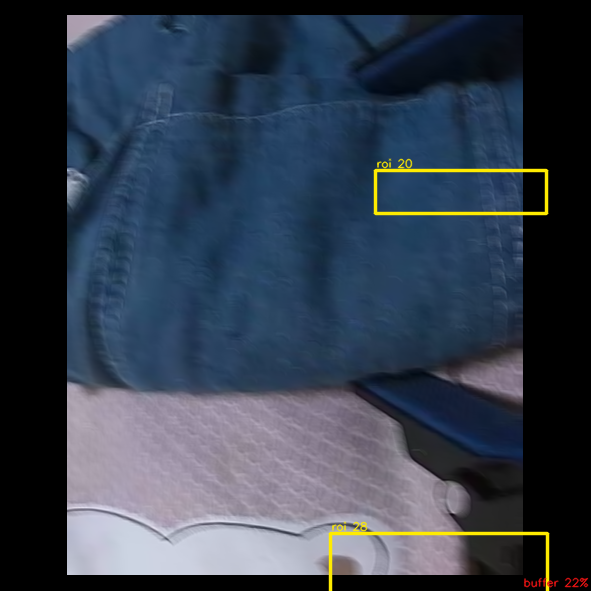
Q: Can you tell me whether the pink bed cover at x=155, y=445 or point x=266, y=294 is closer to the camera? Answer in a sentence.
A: Of the pink bed cover at x=155, y=445 and point x=266, y=294, the shallower in depth is point x=266, y=294.
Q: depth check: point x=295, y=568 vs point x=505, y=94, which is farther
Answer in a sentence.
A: Of point x=295, y=568 and point x=505, y=94, the more remote from the camera is point x=295, y=568.
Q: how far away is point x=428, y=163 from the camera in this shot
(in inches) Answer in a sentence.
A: Seen from the camera, point x=428, y=163 lies at a depth of 3.5 in.
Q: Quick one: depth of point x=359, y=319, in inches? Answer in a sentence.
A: Point x=359, y=319 lies at roughly 3.6 in from the camera.
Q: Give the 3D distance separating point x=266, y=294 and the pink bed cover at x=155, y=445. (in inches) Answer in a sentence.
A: Taking depth into account, point x=266, y=294 and the pink bed cover at x=155, y=445 are 2.9 in apart.
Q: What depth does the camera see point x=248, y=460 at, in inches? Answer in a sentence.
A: The distance between the lens and point x=248, y=460 is 4.8 in.
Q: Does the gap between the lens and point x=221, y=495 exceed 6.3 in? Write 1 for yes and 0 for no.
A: 0
